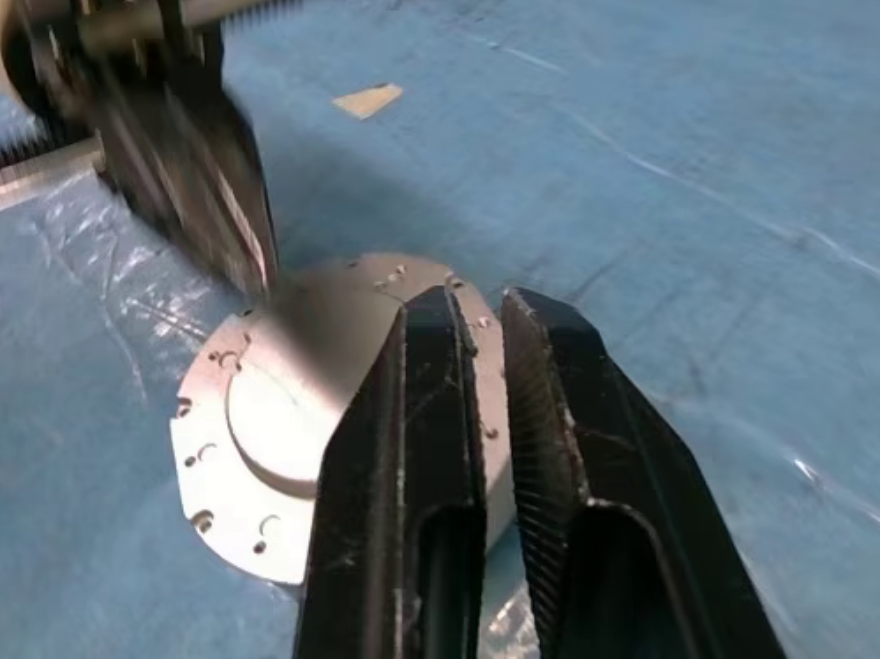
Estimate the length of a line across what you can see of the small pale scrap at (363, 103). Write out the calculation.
True size ~ 2.7 cm
Endpoints: (343, 110), (401, 93)
Size in the image = sqrt((401 - 343)**2 + (110 - 93)**2) = 60 px
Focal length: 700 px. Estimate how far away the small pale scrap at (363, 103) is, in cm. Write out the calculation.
Distance from the camera = focal length * true size / size in the image = 700 * 2.7 / 60 = 31.5 cm
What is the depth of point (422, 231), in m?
0.257
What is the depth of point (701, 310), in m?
0.207
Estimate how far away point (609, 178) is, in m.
0.249
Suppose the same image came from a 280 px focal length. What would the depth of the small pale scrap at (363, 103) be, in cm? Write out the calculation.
Distance from the camera = focal length * true size / size in the image = 280 * 2.7 / 60 = 12.6 cm
